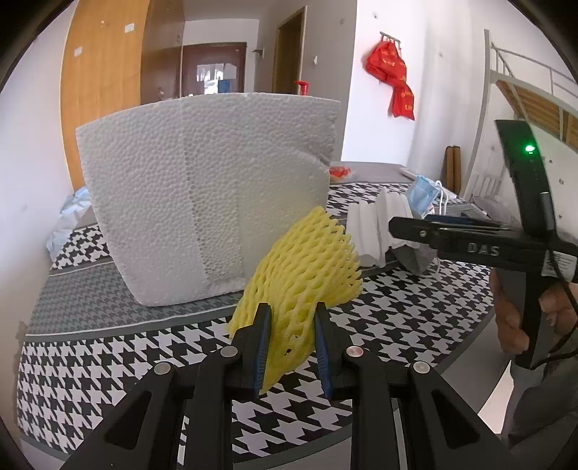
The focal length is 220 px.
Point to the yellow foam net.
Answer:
(306, 282)

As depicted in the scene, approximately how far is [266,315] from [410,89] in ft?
6.03

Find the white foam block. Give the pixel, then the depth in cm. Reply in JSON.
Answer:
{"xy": [202, 195], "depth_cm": 13.0}

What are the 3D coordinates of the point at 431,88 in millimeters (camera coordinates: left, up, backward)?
(-1204, 1399, -1220)

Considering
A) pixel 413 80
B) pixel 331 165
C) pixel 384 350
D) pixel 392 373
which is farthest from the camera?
pixel 413 80

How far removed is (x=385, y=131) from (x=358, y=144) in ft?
0.89

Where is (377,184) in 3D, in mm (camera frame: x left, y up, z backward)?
(-197, 154, -464)

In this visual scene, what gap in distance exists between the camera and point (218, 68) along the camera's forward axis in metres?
2.48

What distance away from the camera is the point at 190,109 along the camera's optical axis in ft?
0.31

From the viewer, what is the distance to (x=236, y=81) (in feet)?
9.01

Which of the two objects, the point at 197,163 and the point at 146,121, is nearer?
the point at 146,121

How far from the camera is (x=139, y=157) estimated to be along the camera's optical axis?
0.10 metres

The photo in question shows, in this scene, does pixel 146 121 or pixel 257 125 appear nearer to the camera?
pixel 146 121

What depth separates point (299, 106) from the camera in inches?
4.61

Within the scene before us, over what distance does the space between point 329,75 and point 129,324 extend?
1.80 metres

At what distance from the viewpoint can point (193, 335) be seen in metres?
0.16

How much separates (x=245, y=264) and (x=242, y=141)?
9.8 centimetres

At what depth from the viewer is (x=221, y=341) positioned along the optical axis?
157mm

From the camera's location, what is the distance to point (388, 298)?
202 mm
